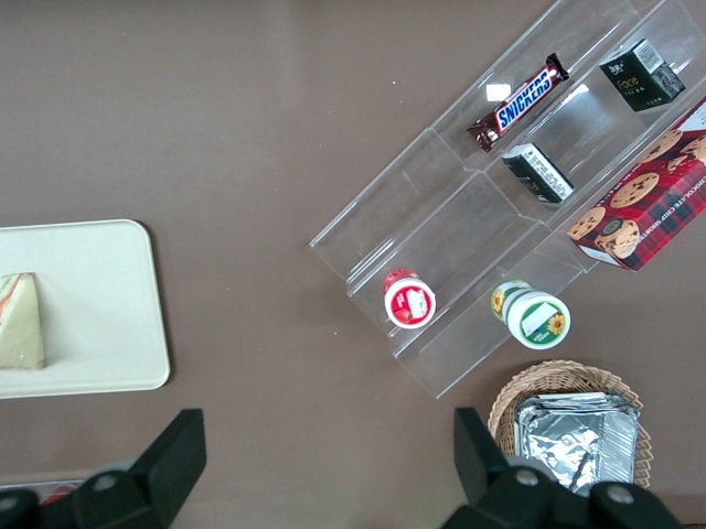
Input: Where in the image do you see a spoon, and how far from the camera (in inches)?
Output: I can't see the spoon here.
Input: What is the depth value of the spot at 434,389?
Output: 24.2 in
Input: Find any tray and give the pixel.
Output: 99,310
